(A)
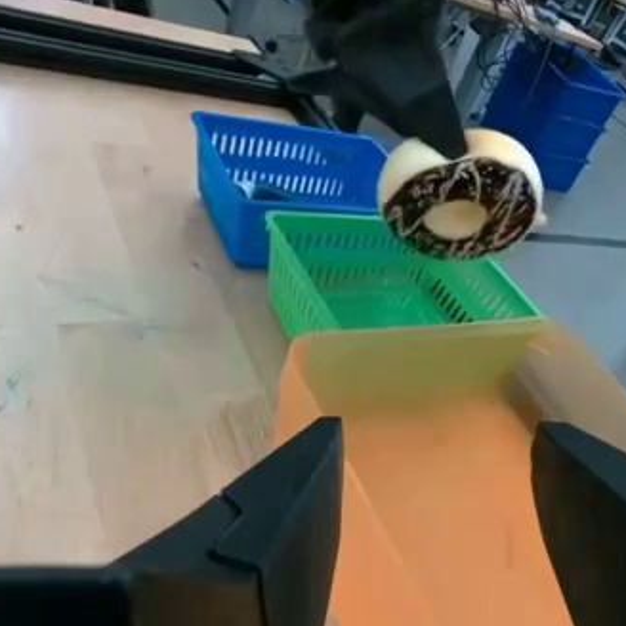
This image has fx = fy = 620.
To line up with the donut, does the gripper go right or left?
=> right
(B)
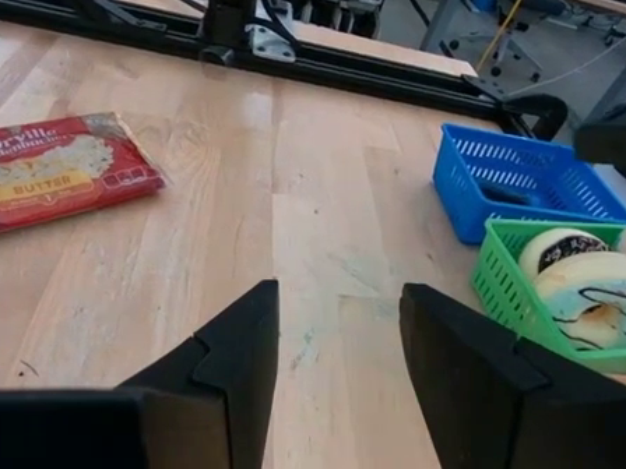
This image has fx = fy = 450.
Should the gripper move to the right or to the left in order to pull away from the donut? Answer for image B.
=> left
